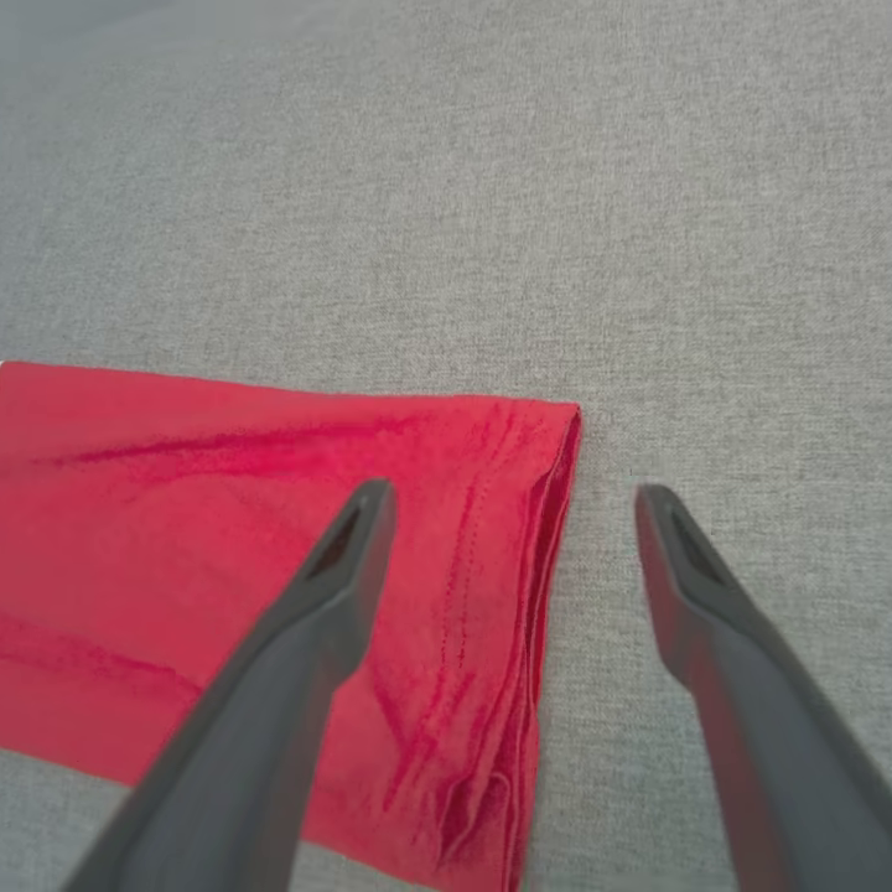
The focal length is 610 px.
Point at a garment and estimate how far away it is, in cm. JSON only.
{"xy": [442, 694], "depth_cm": 16.2}
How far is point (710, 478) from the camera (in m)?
0.160
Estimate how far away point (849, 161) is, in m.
0.180
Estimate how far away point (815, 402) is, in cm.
15.9
